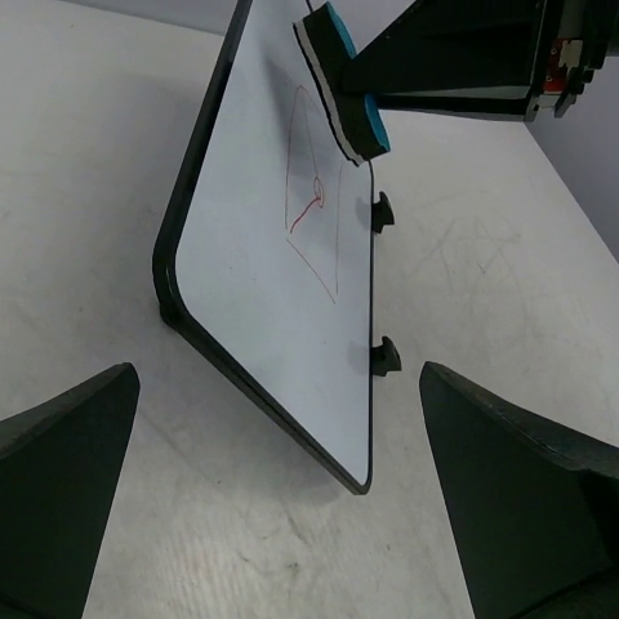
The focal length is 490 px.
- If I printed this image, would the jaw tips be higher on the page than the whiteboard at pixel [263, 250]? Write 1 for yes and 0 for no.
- 0
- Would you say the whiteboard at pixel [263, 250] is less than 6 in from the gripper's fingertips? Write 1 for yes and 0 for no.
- 1
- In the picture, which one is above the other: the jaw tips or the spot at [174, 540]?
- the jaw tips
